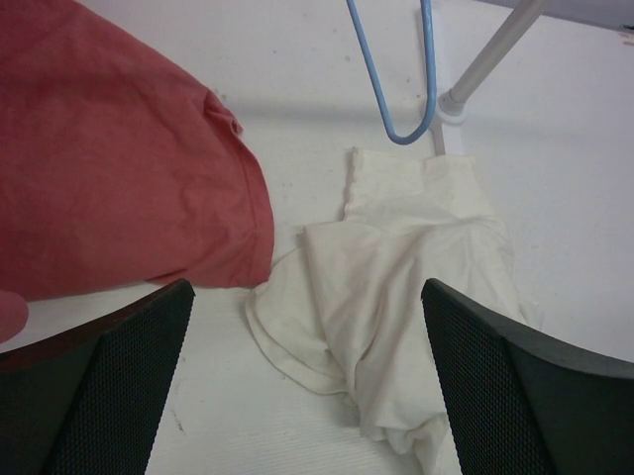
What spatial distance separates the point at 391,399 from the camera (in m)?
0.31

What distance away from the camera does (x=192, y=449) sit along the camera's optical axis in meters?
0.33

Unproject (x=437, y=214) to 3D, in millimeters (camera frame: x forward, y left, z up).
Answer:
(458, -135, 31)

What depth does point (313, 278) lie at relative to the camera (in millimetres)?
390

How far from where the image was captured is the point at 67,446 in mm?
79

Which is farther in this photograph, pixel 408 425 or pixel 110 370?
pixel 408 425

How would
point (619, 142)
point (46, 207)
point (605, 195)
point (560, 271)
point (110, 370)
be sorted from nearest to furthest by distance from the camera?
point (110, 370) → point (46, 207) → point (560, 271) → point (605, 195) → point (619, 142)

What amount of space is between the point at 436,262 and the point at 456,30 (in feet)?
1.42

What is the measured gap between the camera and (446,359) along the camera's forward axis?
0.12 meters

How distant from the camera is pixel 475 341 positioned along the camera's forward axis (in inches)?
4.02

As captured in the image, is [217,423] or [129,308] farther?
[217,423]

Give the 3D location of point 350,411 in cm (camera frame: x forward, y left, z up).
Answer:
(37.5, -2.6, -16.6)

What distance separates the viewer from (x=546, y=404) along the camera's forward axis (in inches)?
2.86

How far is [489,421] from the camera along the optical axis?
0.310 ft

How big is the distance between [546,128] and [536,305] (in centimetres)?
28.6

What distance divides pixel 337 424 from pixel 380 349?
9.5cm

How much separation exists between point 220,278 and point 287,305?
0.07 m

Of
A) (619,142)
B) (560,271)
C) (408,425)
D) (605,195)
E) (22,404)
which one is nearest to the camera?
(22,404)

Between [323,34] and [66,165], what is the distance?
35.5cm

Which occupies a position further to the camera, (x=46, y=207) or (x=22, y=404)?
(x=46, y=207)

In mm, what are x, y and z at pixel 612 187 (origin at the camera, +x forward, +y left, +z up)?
(588, -445, 82)

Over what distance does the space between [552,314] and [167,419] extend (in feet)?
1.48

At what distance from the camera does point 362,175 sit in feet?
1.50
